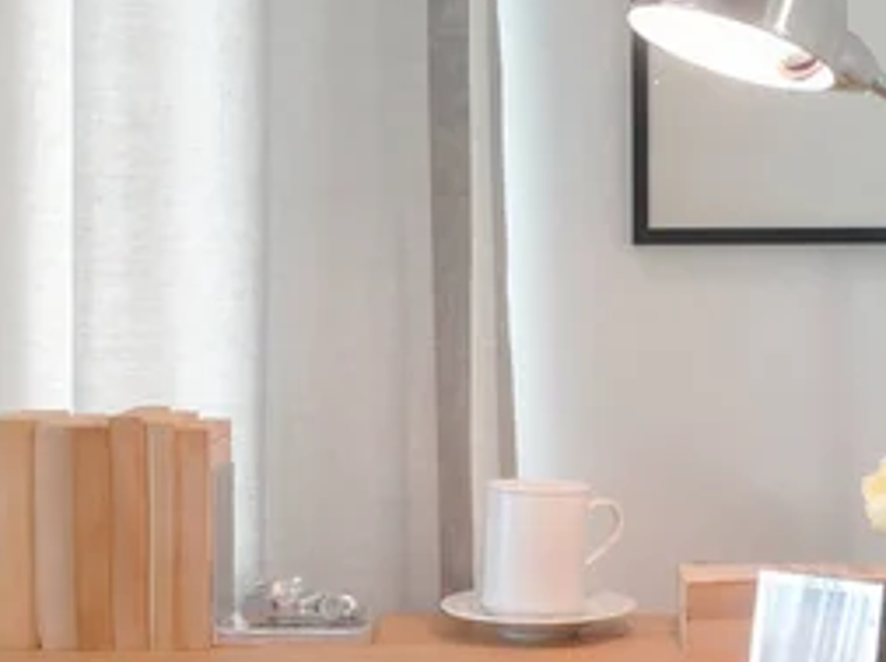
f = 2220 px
> what is distance of the desk lamp to the camera
1.49m
> Compute the real length of the white saucer.
0.14m
> What distance separates the white saucer from the camera?
1.63m
